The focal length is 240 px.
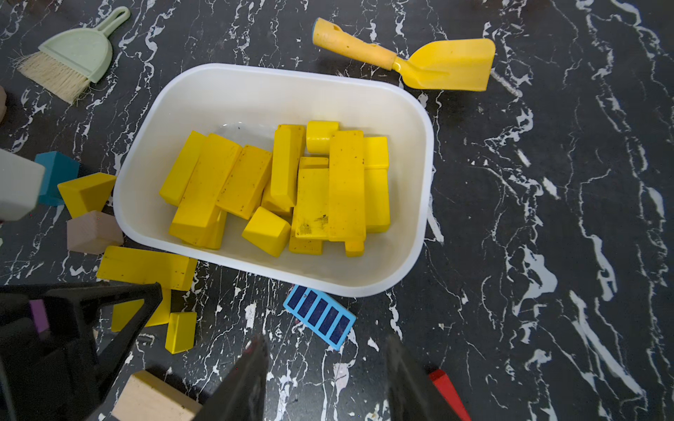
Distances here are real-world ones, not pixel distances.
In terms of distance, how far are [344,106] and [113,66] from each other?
341mm

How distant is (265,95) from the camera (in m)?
0.234

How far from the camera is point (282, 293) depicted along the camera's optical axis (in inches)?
8.63

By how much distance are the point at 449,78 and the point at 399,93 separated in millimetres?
106

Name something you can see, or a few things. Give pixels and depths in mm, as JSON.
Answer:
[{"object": "tub", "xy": [277, 72], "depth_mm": 211}, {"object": "yellow building blocks", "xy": [346, 182], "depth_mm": 196}, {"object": "brush", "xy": [81, 50], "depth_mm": 329}]

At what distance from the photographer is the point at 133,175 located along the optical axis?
0.199 m

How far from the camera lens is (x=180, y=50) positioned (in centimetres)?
32.3

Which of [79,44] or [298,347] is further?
[79,44]

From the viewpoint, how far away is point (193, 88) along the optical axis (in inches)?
8.89

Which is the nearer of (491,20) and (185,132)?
(185,132)

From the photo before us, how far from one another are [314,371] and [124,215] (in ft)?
0.628

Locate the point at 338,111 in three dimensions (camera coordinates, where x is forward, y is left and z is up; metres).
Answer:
(0.229, -0.012, 0.092)

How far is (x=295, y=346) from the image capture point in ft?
0.674

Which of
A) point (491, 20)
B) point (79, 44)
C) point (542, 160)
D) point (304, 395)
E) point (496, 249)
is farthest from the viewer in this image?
point (79, 44)

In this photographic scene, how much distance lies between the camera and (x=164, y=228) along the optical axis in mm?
204

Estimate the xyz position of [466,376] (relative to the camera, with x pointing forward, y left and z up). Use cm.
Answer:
(18.9, -11.2, -12.2)

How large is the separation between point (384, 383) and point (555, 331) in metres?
0.145

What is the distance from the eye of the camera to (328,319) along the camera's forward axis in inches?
7.73
